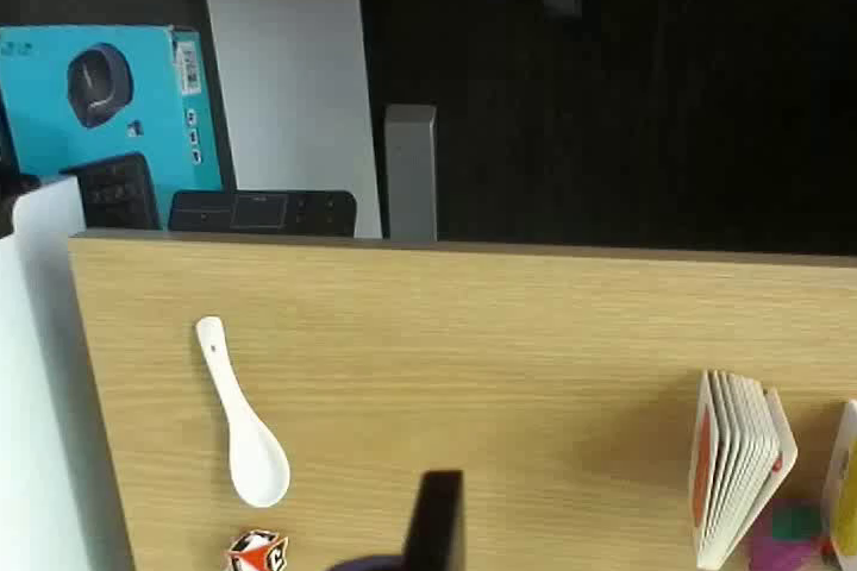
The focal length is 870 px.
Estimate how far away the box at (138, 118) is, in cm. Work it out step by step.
Actual size: about 16.9 cm
Opposite edges: (8, 120), (211, 117)
Size in pixels = sqrt((211 - 8)^2 + (120 - 117)^2) = 203 px
Depth = focal length * actual size / size in pixels = 870 * 16.9 / 203 = 72.4 cm
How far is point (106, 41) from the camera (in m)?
0.718
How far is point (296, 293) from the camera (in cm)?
59.4
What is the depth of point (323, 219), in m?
0.619
